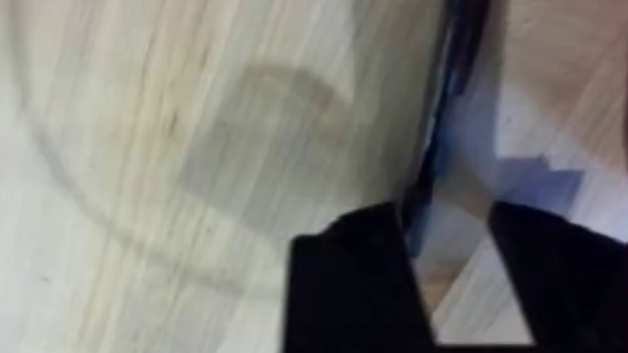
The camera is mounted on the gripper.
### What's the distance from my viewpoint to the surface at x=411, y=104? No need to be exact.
19cm

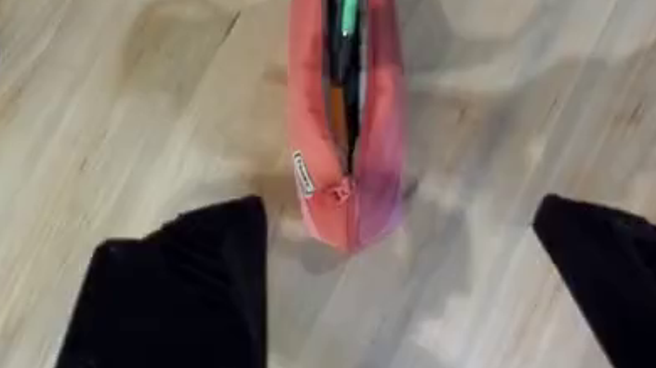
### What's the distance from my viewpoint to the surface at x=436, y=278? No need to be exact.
51cm

